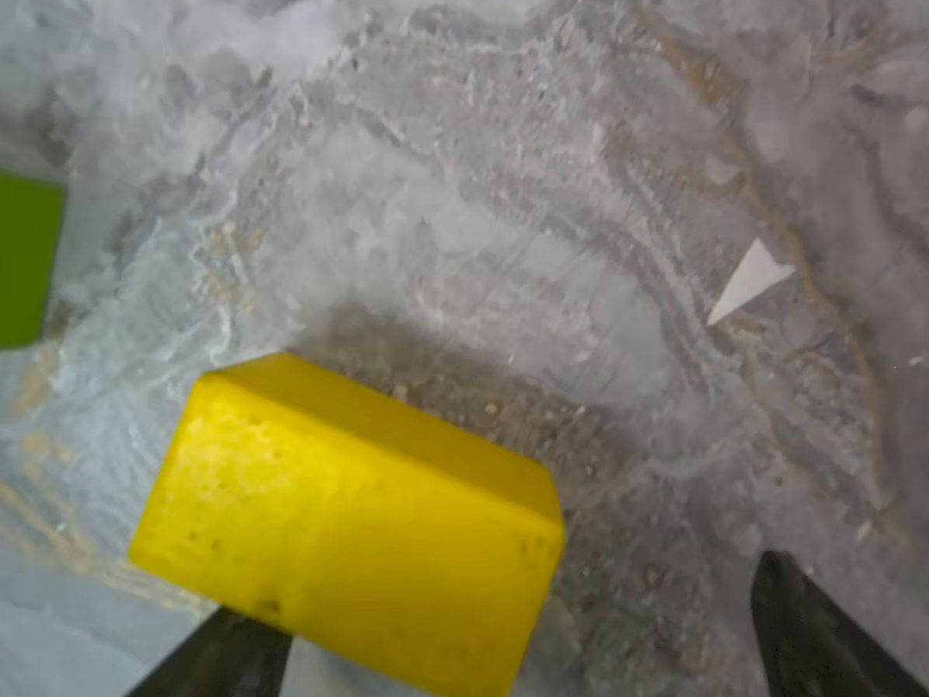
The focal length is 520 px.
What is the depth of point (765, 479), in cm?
10.6
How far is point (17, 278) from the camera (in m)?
0.094
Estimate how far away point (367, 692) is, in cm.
10.3
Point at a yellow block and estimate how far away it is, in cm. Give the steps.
Position in the image: (334, 514)
Endpoints: (172, 443), (542, 602)
Apparent size = sqrt((542 - 172)^2 + (602 - 443)^2) = 403 px
Actual size: about 5.4 cm
Distance = focal length * actual size / apparent size = 520 * 5.4 / 403 = 7.0 cm
